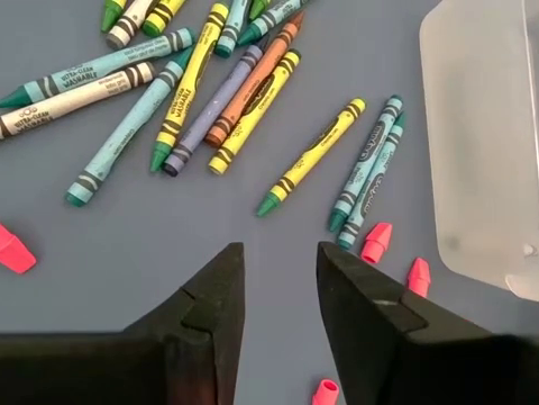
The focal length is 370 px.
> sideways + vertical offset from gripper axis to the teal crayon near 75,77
8.6 cm left and 5.0 cm up
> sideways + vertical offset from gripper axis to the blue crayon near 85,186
8.1 cm left and 0.6 cm up
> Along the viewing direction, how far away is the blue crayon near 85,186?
roughly 15.8 cm
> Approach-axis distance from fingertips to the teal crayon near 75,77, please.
roughly 7.2 cm
